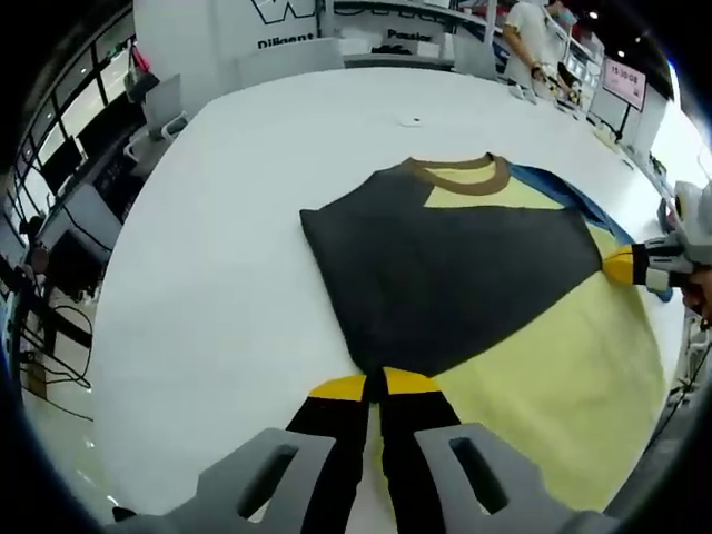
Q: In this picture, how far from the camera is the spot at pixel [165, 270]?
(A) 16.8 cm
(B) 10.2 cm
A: (A)
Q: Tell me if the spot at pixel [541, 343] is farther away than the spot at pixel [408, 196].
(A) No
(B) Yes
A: (A)
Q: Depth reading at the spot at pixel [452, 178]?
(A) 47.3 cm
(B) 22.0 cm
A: (B)
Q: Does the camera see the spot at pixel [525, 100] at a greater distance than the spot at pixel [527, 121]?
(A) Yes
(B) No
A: (A)
